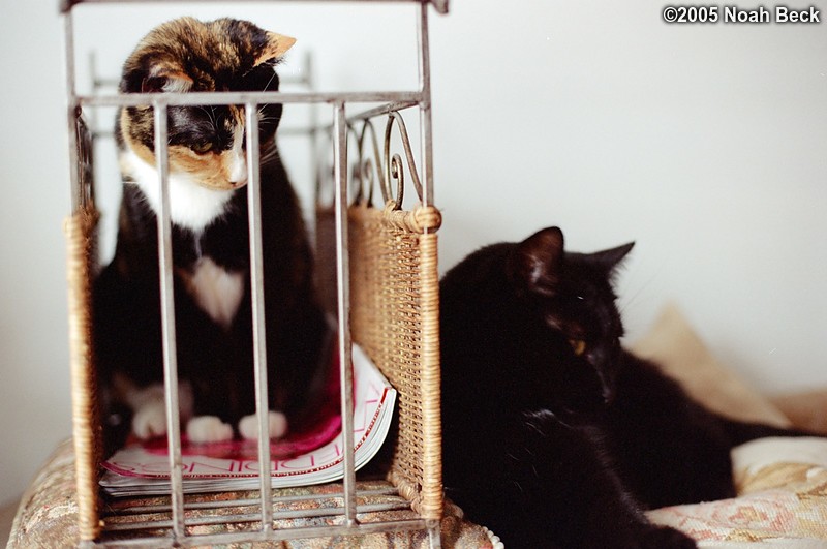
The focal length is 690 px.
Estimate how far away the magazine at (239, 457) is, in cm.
90.4
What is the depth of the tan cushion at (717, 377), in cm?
144.1
